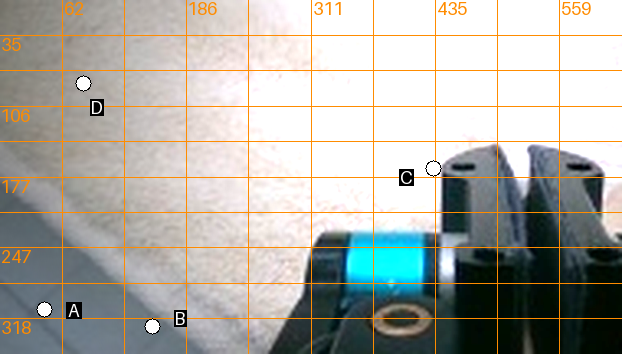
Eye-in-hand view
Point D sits 17.7 cm from the camera.
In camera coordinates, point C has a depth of 15.1 cm.
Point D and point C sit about 8.5 cm from each other.
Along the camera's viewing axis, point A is 15.4 cm out.
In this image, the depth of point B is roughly 14.1 cm.
